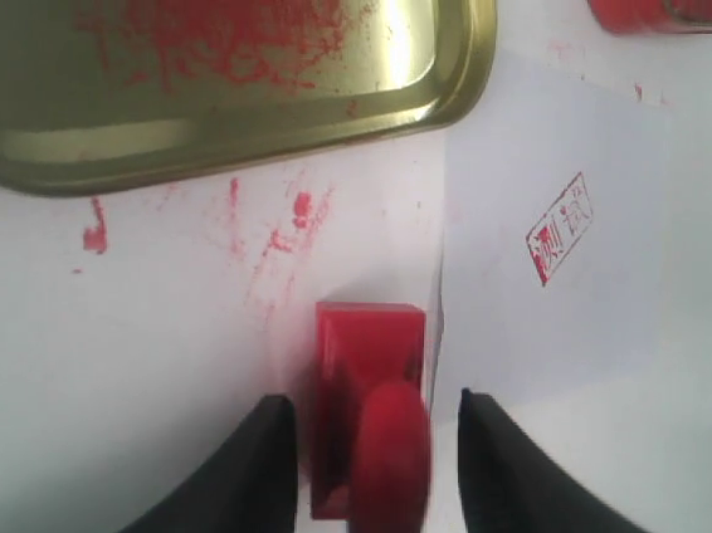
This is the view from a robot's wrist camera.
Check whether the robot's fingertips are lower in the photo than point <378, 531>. no
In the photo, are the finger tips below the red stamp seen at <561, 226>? yes
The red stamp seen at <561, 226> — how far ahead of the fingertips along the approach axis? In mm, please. 97
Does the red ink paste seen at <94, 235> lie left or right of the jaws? left
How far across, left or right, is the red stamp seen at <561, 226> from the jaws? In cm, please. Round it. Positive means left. -6
